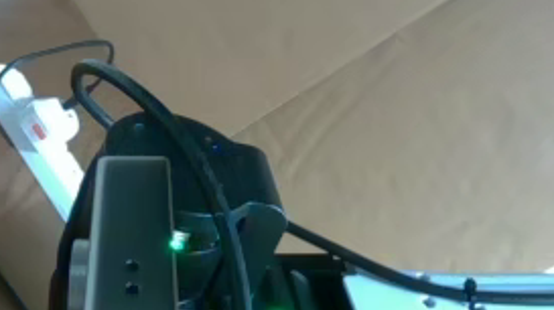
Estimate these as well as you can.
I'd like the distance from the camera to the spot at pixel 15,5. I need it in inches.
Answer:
34.1 in.
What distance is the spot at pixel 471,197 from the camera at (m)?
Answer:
It's about 1.066 m away.
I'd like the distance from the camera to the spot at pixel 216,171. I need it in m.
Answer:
It's 0.238 m away.
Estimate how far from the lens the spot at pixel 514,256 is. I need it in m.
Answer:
I'd estimate 1.073 m.
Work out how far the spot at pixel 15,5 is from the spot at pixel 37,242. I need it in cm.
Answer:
Approximately 41.3 cm.
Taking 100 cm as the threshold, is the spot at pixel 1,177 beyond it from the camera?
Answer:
No.
